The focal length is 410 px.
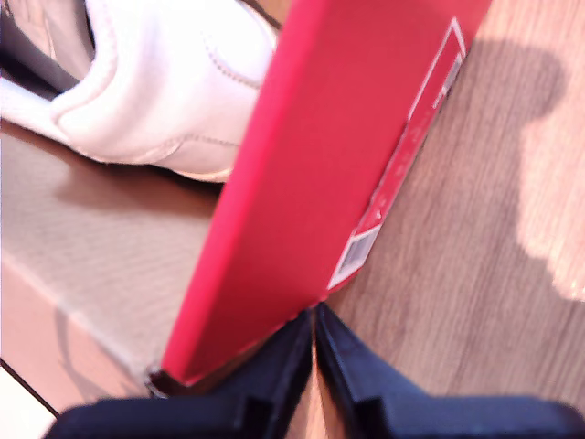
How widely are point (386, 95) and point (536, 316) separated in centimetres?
10.8

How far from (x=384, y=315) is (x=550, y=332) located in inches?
2.44

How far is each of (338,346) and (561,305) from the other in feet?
0.33

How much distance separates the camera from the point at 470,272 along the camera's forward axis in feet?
0.54

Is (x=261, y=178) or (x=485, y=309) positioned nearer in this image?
(x=261, y=178)

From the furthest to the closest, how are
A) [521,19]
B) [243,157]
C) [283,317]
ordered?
1. [521,19]
2. [283,317]
3. [243,157]

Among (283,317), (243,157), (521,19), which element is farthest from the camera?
(521,19)

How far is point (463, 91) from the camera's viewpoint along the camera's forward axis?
0.523ft

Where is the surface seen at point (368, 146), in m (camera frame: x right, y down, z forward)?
(0.017, -0.021, 0.107)

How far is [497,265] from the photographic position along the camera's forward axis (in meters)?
0.16

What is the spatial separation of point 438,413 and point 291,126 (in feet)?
0.16

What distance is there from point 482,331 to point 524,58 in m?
0.10

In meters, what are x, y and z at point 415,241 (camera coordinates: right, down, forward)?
(0.047, 0.006, 0.172)

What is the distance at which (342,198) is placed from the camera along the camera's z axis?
10.8 cm

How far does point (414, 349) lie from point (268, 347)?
97 millimetres

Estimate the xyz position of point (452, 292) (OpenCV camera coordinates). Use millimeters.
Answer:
(60, 26, 167)

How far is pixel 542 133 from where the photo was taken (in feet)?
0.49

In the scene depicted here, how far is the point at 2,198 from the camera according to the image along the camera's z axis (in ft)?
0.37

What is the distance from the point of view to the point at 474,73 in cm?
15.7

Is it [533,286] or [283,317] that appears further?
[533,286]

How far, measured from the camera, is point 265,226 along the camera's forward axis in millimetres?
80

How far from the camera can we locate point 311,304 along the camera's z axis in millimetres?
126

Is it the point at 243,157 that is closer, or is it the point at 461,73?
the point at 243,157
